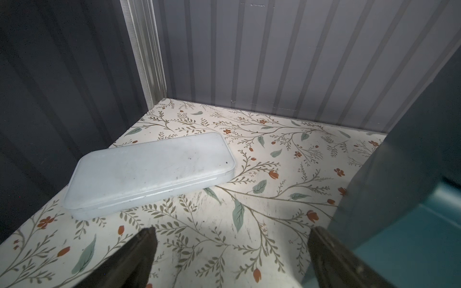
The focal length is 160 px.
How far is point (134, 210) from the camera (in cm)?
20.1
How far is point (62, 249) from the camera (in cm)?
16.7
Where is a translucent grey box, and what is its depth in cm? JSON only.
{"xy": [149, 172], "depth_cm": 20.8}
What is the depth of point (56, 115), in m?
0.23
